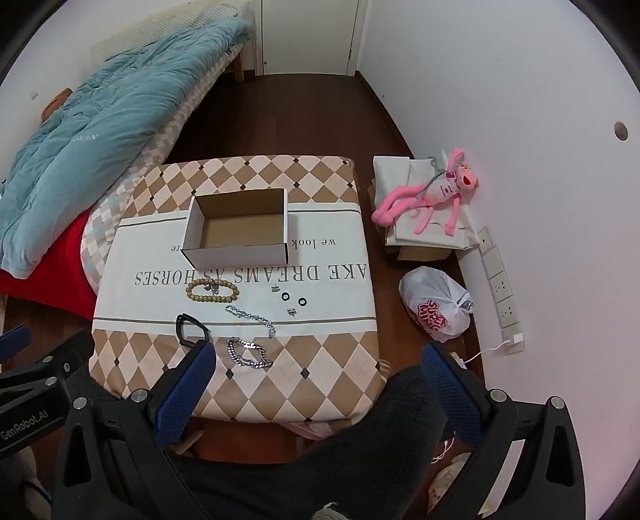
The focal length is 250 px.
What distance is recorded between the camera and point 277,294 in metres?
0.42

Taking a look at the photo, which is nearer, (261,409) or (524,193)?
(261,409)

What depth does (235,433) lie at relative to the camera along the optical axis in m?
0.66

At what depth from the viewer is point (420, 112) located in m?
0.99

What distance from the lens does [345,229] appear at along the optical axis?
0.48m

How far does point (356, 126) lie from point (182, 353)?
1.58m

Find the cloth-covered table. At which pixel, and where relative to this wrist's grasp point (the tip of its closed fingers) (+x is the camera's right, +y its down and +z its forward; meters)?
[320,380], offset (0.003, 0.134, 0.234)

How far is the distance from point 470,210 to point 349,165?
544mm

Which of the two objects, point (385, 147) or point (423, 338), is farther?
point (385, 147)

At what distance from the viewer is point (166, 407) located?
0.199ft

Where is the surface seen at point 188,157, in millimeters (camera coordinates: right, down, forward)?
(-747, -659, 1171)

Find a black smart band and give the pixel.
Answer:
[192, 326]

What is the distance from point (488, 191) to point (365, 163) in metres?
0.73

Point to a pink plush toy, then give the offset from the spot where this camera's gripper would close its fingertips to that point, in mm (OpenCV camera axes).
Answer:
(432, 195), offset (427, -322, 694)

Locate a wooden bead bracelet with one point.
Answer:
(212, 290)

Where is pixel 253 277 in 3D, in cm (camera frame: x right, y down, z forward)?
(-11.5, 0.8, 42.8)

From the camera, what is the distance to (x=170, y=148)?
655 millimetres

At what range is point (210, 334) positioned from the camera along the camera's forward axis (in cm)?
37.8

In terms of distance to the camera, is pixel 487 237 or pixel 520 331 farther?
pixel 487 237

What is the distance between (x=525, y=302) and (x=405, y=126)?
115.2cm

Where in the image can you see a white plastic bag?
(438,306)

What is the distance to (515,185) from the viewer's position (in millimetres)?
541

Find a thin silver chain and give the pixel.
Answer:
(252,316)
